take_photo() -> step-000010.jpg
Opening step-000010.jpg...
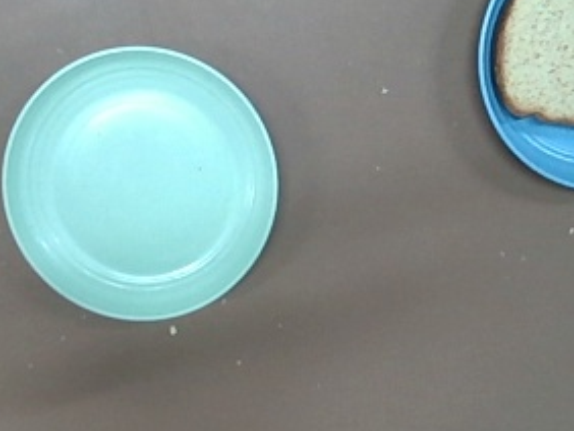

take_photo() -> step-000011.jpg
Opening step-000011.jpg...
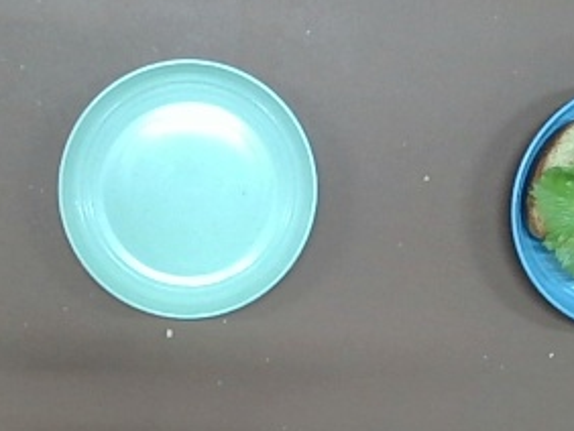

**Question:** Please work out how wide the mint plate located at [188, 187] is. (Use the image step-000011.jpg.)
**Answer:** around 199 mm

